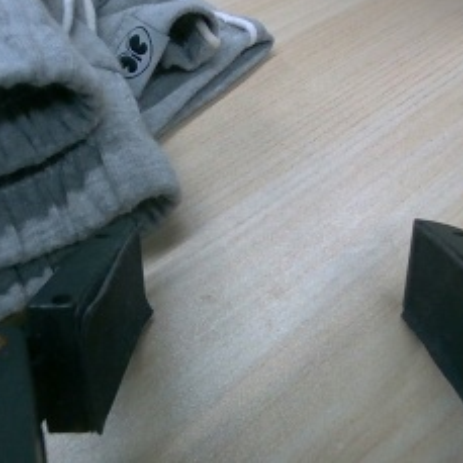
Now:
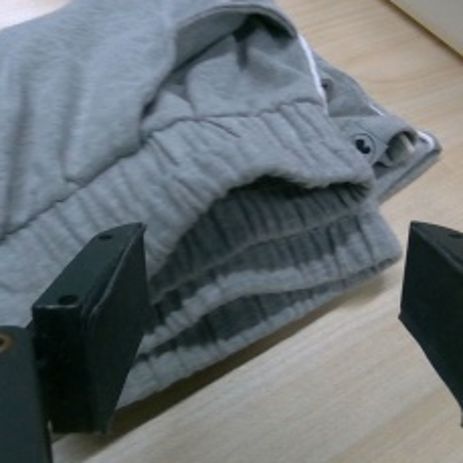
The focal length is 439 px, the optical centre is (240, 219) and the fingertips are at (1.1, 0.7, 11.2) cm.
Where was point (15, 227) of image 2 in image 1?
out of view
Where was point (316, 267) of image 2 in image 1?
[37, 229]
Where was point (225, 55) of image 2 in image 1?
out of view
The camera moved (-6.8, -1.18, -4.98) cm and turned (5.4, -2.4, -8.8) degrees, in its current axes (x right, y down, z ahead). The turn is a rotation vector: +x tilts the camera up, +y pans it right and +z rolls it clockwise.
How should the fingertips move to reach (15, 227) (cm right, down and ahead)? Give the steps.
Match in image 1: out of view, so can't triangulate
Depth by eye ~ 12.7 cm
Right of the camera = (x - centre x) * depth / focal length = (15 - 240) * 12.7 / 439 = -6.5 cm
Down from the camera = (y - centre y) * depth / focal length = (227 - 219) * 12.7 / 439 = 0.2 cm
From the fingertips = (right, down, depth) - fingertips = (-6.5, 0.2, 12.7) - (1.1, 0.7, 11.2) = (-7.6, -0.5, 1.5) cm
Would the fingertips close on that exact spot? no
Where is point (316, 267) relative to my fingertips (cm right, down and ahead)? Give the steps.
Match in image 1: (37, 229)
Lens distortion: small
Corrected for the turn = (37, 229) rotated by (-5.4, 2.4, 8.8) degrees = (56, 240)
Shift in x = 56 - 316 = -260 px
Pixels from centre = 56 - 240 = -184 px
Depth = (focal length * move right - pixels from centre * move ahead) / shift = (439 * (-6.8) - (-184) * (-4.98)) / (-260) = (-2985.2 - 916.32) / (-260) = -3901.52 / (-260) = 15.0 cm
Right of the camera = (x - centre x) * depth / focal length = (316 - 240) * 15.0 / 439 = 2.6 cm
Down from the camera = (y - centre y) * depth / focal length = (267 - 219) * 15.0 / 439 = 1.6 cm
From the fingertips = (right, down, depth) - fingertips = (2.6, 1.6, 15.0) - (1.1, 0.7, 11.2) = (1.5, 0.9, 3.8) cm
Would the fingertips close on that exact spot? no
